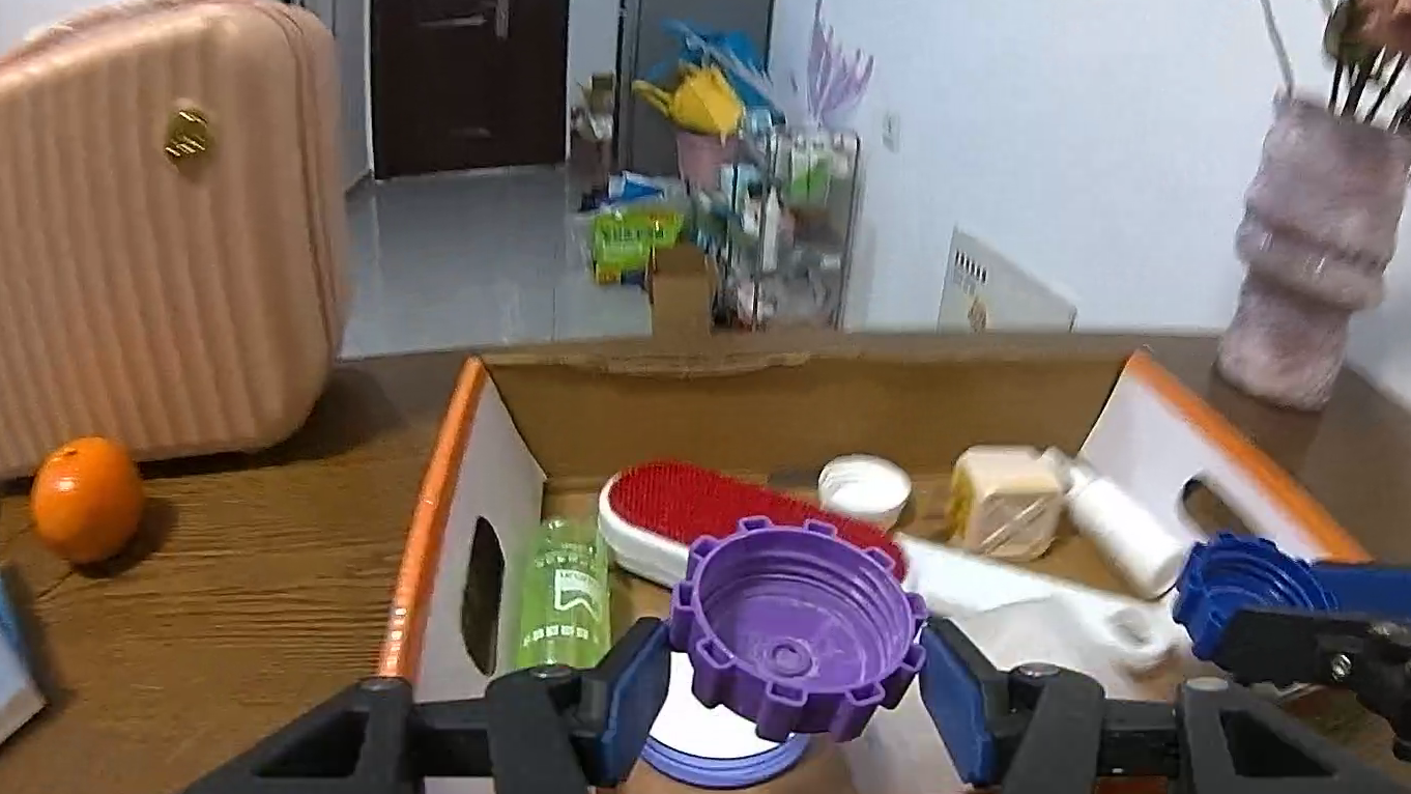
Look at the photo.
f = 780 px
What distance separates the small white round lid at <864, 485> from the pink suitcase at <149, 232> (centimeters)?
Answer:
My estimate is 36.0cm.
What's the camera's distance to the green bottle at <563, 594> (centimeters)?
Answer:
The depth is 24.7cm.
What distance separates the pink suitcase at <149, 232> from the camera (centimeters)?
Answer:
Looks like 25.2cm.
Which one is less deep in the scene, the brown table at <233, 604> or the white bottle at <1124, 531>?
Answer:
It's the brown table.
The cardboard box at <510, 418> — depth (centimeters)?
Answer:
31.6cm.
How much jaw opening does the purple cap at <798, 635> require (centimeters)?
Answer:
Close to 4.9cm.
